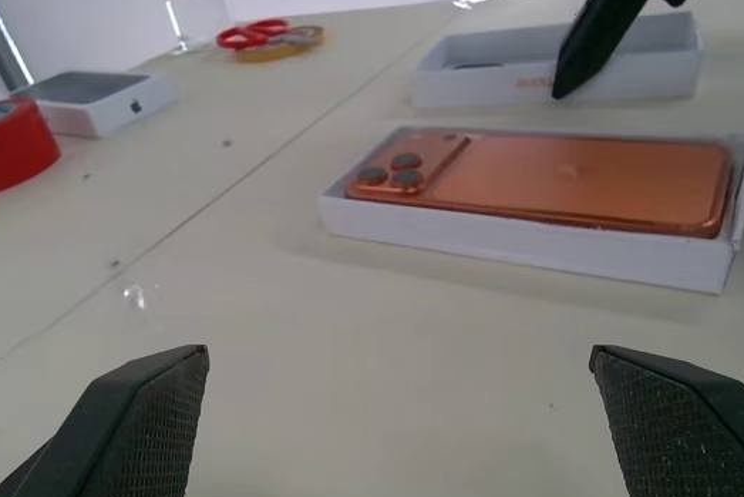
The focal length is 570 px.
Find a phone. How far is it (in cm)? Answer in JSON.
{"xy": [441, 165], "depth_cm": 27.0}
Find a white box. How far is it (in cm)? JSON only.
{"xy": [684, 262], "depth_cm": 19.5}
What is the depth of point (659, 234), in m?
0.199
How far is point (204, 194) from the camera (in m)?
0.346
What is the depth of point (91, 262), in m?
0.303
